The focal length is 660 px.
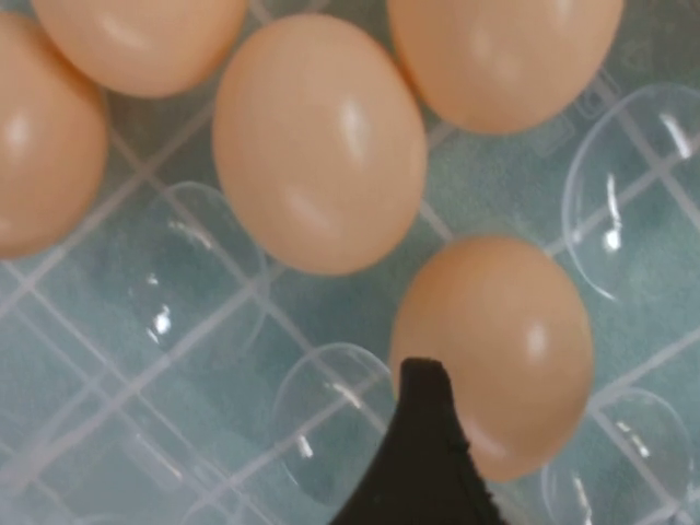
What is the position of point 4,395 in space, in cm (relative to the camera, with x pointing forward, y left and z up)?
(21.3, 11.0, -4.0)

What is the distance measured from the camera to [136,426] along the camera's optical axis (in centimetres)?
20.8

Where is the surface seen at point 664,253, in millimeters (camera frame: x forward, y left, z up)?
(172, -80, 4)

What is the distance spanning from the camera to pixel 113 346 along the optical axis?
20.1cm

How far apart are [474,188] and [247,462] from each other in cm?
11.0

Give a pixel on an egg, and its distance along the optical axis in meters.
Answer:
(499, 350), 0.135 meters

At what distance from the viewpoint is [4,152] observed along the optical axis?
13.3 centimetres

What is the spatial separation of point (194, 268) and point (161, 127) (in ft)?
0.132

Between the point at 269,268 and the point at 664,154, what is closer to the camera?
the point at 664,154

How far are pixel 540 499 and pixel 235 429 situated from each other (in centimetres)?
9.3

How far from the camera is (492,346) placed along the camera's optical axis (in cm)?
13.5

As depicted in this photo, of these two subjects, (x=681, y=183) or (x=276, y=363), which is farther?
(x=276, y=363)

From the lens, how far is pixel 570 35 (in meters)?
0.120

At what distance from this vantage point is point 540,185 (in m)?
0.167

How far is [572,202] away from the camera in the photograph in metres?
0.167

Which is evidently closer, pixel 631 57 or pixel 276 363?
pixel 631 57

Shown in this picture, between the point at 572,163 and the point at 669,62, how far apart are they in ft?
0.100

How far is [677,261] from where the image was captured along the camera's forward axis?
172 millimetres
